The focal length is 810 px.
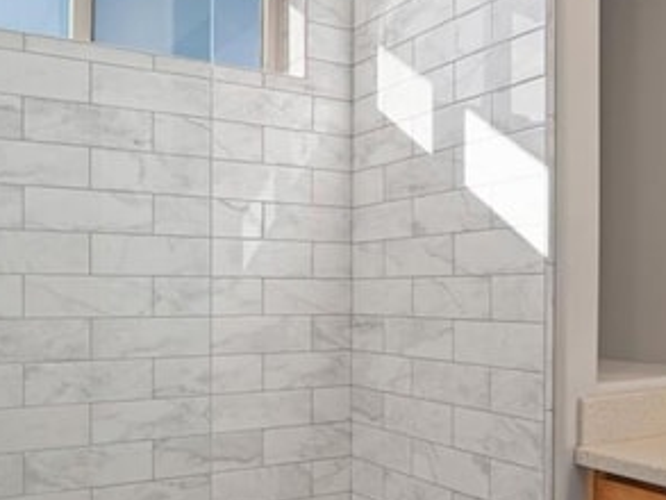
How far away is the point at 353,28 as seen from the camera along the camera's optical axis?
8.35ft

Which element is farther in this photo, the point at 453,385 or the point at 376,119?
the point at 376,119

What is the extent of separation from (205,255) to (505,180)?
0.83 meters

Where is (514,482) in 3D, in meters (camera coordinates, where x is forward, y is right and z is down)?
(1.82, 0.42, 0.54)

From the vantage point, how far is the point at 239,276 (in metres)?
2.33

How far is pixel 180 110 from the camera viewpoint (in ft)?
7.15

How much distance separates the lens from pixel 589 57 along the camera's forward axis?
182cm

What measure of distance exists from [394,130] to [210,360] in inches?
32.6

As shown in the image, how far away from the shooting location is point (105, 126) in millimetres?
2065

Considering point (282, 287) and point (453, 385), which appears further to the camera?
point (282, 287)

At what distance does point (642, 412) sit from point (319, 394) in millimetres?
982

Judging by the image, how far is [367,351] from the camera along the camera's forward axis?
2.42m

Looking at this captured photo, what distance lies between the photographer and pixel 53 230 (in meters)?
1.99

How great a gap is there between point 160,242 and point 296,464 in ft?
2.62

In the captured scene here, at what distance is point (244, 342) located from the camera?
7.67 ft

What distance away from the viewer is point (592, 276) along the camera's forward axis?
1795 millimetres

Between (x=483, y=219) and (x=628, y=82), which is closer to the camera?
(x=483, y=219)

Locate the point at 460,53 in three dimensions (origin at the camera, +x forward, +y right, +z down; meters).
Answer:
(2.06, 0.32, -0.49)

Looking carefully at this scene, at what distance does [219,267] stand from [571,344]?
40.1 inches

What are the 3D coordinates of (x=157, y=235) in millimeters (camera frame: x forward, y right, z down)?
(2117, -450, -34)

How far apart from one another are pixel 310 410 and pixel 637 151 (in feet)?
4.06
